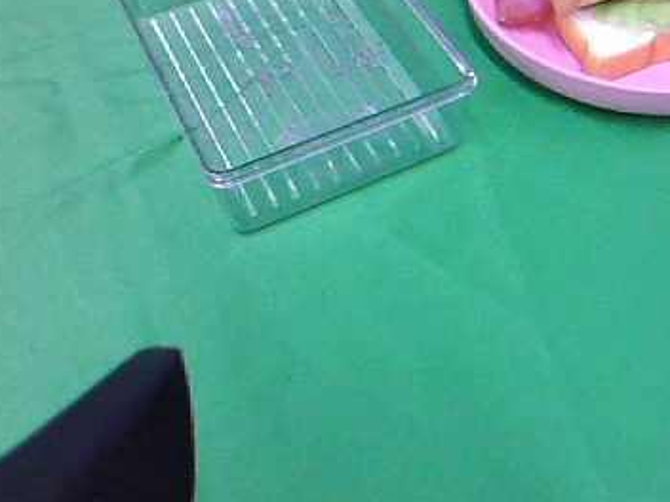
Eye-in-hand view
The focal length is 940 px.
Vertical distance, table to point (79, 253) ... 0.0 cm
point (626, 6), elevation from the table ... 2.7 cm
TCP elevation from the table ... 24.4 cm
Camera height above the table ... 35.7 cm
